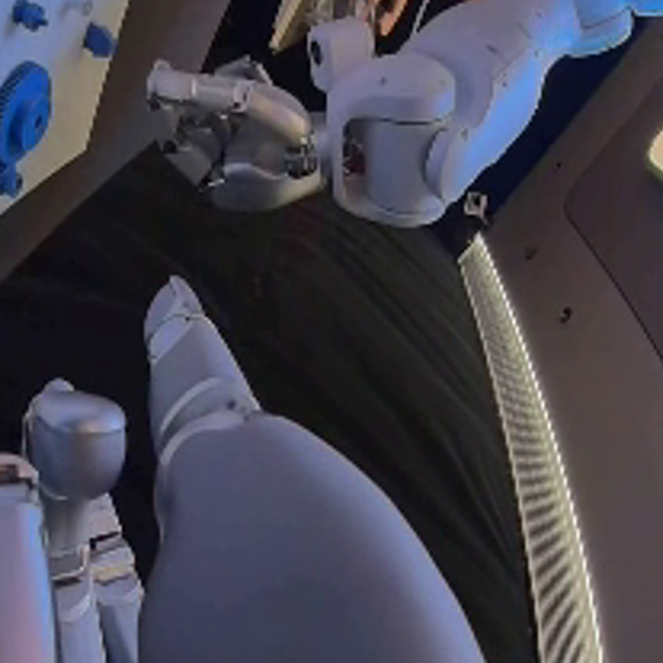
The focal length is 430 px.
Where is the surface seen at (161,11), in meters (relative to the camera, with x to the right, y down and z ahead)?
(-0.159, -0.292, 0.421)

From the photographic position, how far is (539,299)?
96.43 inches

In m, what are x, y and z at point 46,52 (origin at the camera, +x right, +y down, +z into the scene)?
(-0.180, -0.171, 0.245)

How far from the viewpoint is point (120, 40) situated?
14.17 inches

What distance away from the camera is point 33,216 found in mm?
348

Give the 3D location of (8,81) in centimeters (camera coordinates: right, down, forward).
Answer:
(-18.7, -14.1, 21.2)

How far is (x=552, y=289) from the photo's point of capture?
2395 mm

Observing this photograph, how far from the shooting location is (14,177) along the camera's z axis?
0.25 m

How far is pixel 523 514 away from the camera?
1.55m

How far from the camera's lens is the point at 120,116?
1.512 feet

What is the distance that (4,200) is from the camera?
274 mm

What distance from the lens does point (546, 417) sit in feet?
6.33
